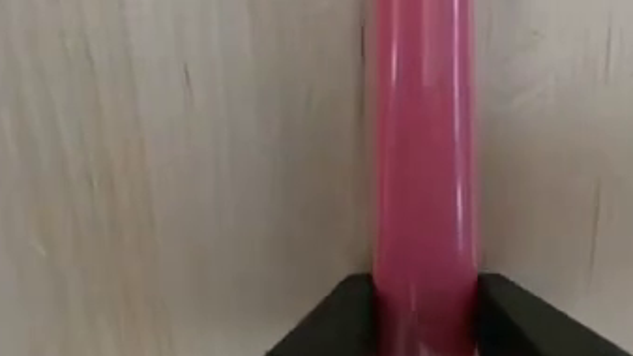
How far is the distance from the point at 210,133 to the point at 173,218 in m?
0.015

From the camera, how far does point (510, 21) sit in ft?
0.288

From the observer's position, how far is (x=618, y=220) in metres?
0.096

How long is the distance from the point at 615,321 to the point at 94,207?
8.9cm

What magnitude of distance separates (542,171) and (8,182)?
3.23 inches

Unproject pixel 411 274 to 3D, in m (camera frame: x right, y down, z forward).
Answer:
(0.014, 0.014, 0.089)

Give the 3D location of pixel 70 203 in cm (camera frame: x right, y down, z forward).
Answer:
(-3.7, 0.4, 9.5)

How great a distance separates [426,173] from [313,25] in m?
0.026

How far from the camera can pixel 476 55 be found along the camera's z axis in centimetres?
8.7

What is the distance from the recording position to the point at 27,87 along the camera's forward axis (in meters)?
0.091

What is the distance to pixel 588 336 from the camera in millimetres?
77

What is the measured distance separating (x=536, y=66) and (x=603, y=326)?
0.155 ft

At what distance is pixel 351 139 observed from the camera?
89 millimetres

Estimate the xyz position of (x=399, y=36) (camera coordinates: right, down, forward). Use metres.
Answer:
(0.011, -0.019, 0.082)

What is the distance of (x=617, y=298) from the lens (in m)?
0.100

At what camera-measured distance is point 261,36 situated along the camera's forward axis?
86 mm

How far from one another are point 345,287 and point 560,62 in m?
0.048

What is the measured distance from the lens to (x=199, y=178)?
3.71 inches
